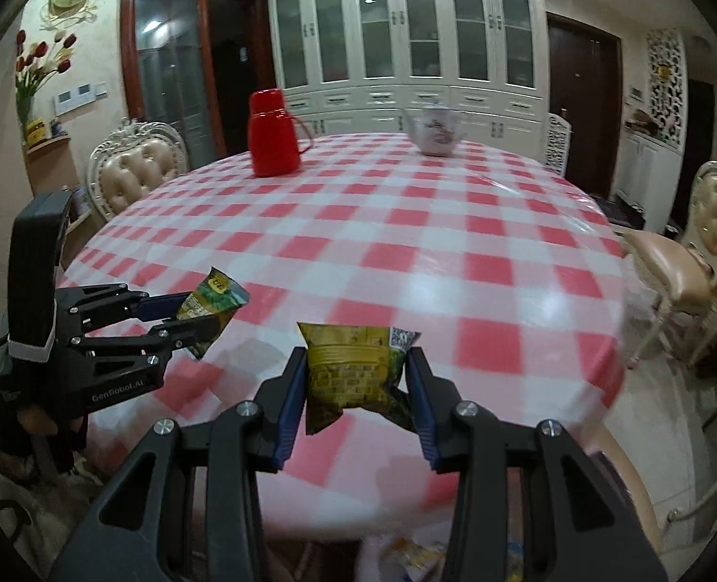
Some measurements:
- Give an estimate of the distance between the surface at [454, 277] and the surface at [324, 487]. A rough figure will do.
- 23 centimetres
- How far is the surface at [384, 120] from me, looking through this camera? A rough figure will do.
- 209 centimetres
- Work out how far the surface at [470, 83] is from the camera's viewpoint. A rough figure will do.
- 168 centimetres
